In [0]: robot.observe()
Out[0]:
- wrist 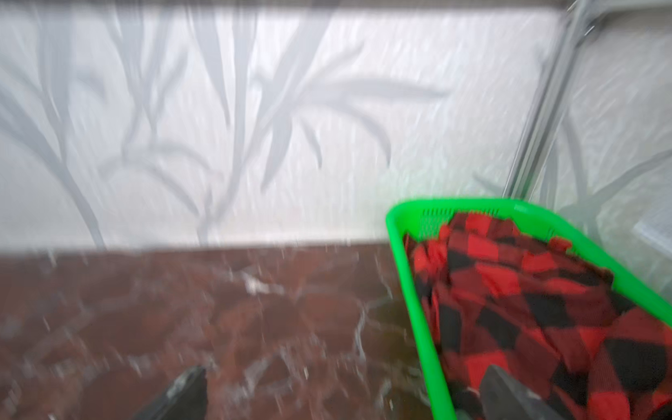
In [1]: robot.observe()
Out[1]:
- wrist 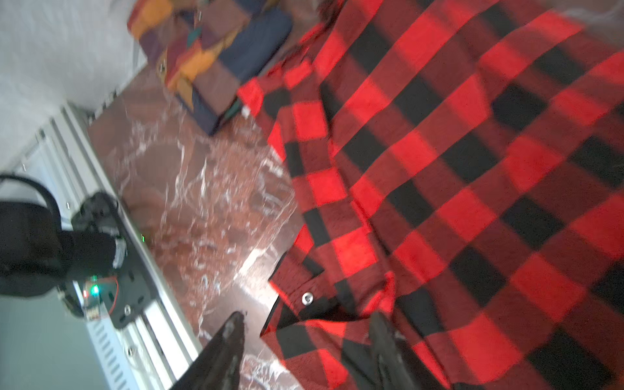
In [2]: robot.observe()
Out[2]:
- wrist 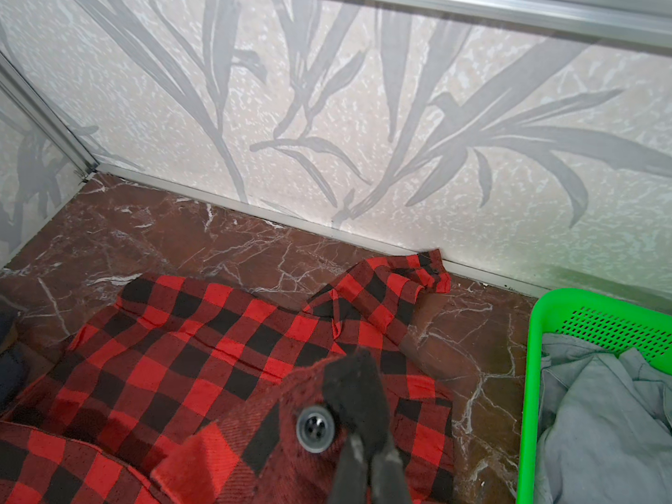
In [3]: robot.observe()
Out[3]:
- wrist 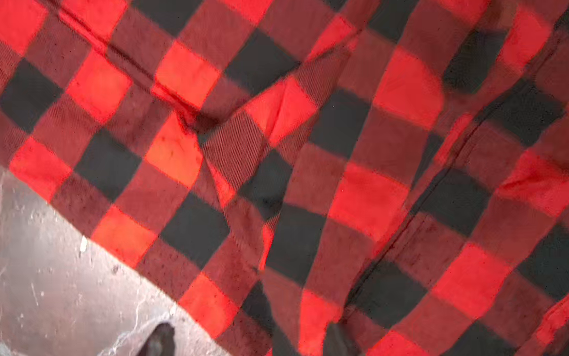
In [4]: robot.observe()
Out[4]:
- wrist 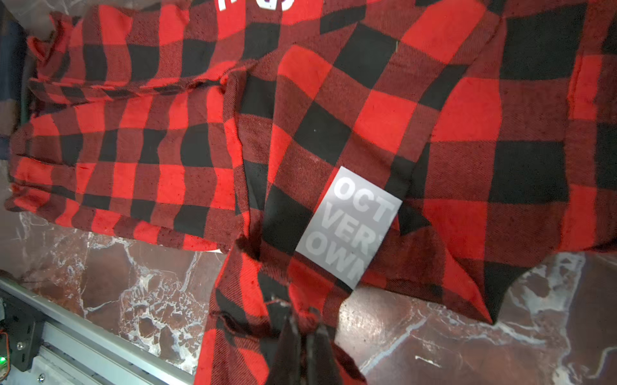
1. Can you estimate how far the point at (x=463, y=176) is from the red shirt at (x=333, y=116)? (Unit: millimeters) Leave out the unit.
101
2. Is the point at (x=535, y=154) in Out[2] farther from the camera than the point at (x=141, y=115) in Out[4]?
Yes.
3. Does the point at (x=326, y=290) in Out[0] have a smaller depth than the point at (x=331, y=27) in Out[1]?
No.
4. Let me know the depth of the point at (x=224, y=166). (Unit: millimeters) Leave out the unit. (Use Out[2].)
617
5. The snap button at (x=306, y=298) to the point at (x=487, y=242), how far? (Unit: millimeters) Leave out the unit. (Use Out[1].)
192
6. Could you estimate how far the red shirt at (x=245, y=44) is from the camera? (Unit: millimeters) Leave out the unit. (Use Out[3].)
232
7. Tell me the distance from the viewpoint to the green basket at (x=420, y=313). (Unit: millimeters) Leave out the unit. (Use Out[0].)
278
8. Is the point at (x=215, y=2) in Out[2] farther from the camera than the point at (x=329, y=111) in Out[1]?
Yes.
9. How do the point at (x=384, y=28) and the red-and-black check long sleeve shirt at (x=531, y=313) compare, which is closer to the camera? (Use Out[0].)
red-and-black check long sleeve shirt at (x=531, y=313)
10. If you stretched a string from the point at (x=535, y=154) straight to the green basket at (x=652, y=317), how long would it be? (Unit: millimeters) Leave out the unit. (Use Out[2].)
258
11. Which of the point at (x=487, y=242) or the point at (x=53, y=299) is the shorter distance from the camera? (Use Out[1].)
point at (x=487, y=242)
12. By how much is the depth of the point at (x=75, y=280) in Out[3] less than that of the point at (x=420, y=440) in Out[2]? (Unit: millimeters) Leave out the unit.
157
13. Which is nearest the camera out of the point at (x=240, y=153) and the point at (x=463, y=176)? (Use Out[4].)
point at (x=463, y=176)
